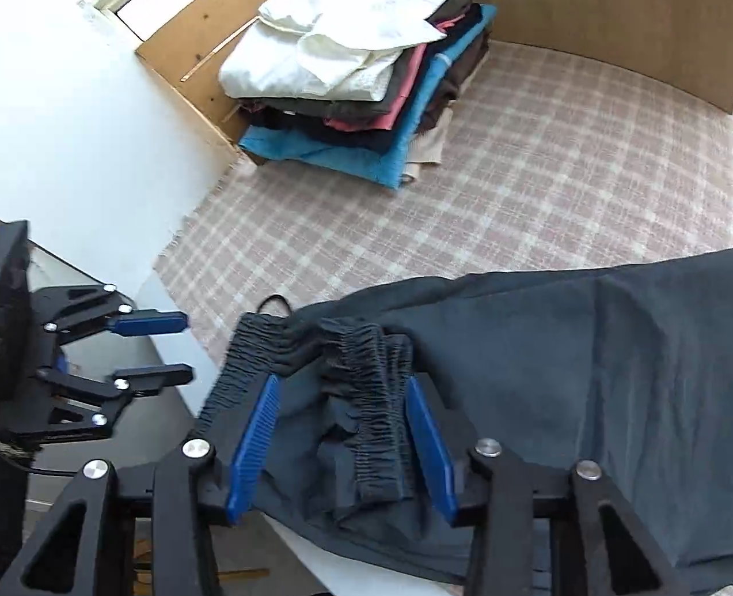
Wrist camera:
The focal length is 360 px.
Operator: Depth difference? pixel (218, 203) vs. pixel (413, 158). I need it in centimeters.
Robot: 13
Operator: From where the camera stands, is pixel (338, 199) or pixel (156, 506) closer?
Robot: pixel (156, 506)
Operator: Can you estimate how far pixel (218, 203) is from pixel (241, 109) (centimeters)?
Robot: 15
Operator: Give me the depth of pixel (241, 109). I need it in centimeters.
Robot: 43
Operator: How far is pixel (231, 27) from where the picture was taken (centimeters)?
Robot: 37
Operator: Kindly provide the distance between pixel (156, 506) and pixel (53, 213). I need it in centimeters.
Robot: 51
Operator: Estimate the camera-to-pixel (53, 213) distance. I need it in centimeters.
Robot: 34
